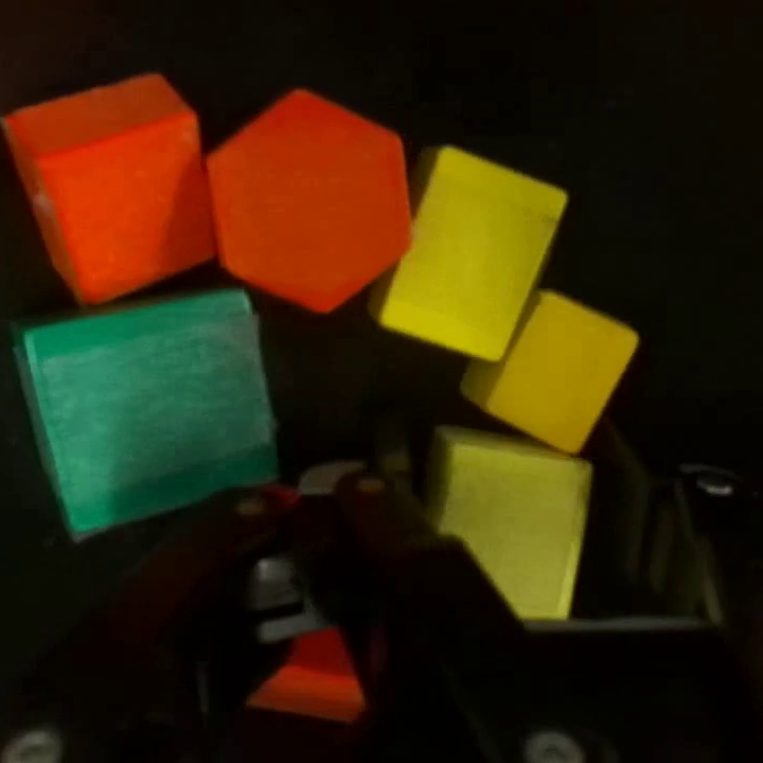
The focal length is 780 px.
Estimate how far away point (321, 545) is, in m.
0.118
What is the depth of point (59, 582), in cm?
15.2
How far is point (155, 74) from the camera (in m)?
0.141
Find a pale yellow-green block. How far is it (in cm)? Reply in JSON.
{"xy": [514, 530], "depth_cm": 15.7}
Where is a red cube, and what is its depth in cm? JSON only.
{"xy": [123, 201], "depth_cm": 12.7}
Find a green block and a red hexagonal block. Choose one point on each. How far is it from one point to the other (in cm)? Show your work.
Green block: at (155, 413), depth ≈ 13.9 cm
Red hexagonal block: at (314, 201), depth ≈ 13.2 cm
Offset across the image ≈ 4.6 cm
Depth offset = 13.9 - 13.2 = 0.7 cm
Total distance = √(offset across the image² + depth offset²) = √(4.6² + 0.7²) = 4.7 cm
